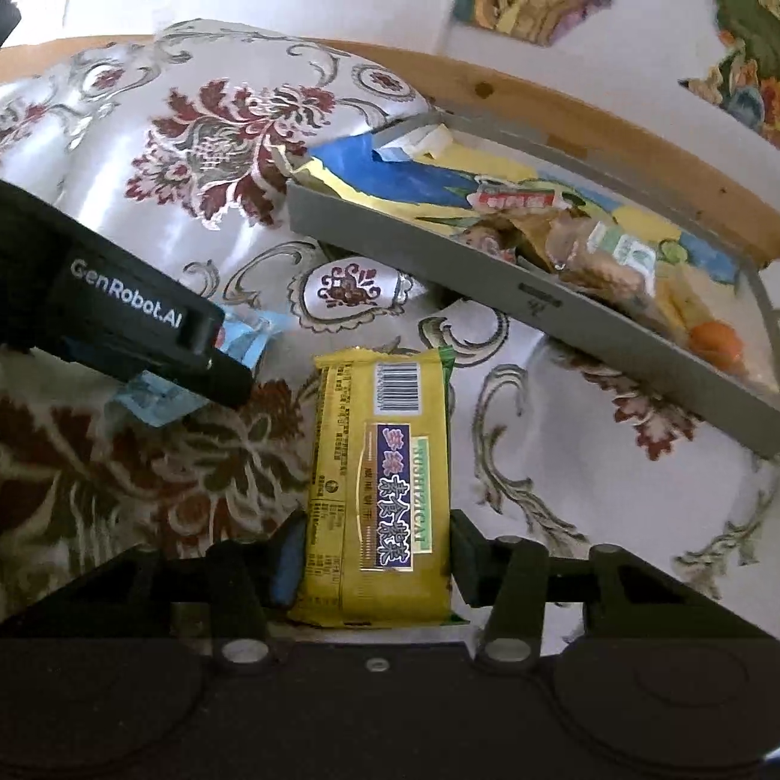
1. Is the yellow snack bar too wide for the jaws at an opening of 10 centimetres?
nope
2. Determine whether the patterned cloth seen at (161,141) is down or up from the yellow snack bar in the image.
up
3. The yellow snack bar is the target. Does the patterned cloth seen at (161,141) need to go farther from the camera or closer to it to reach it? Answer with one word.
closer
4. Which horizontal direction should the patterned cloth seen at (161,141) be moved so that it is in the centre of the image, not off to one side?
right
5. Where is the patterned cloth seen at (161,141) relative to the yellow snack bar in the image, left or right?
left
